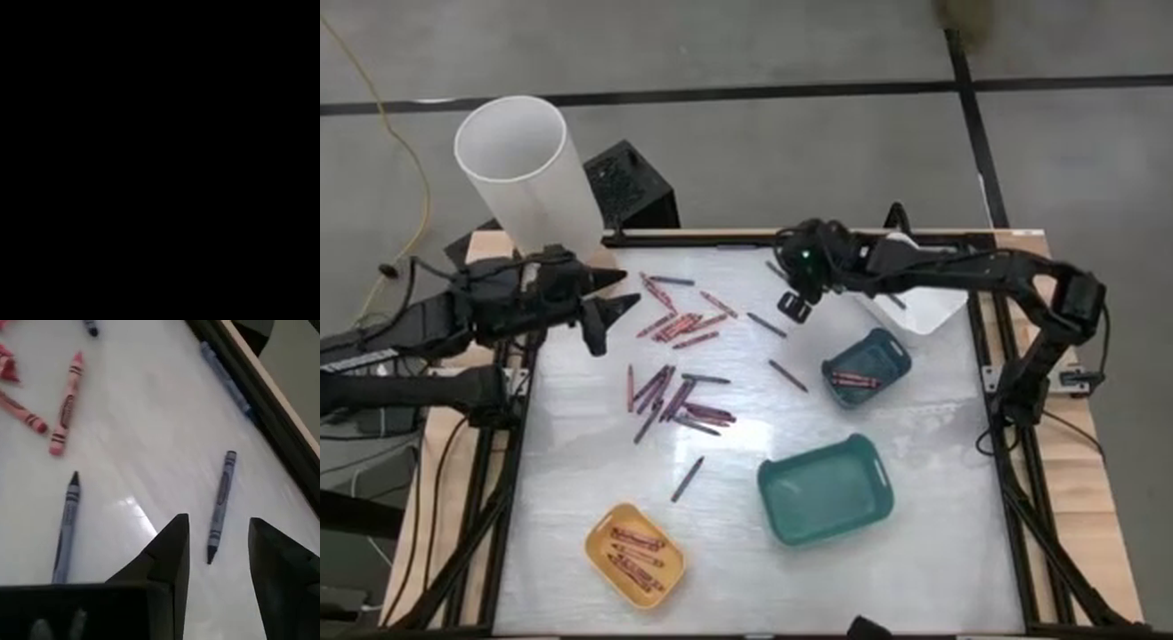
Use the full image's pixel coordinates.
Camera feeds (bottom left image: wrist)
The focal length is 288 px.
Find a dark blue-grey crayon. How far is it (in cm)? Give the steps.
Position in the image: (218, 501)
Opposite edges: (209, 564), (232, 450)
Size in the image = sqrt((232 - 209)^2 + (564 - 450)^2) = 116 px
Physical size: about 9.8 cm
Distance = focal length * physical size / size in the image = 288 * 9.8 / 116 = 24.3 cm
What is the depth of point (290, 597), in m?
0.069
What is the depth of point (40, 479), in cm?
22.0
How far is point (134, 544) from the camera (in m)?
0.213
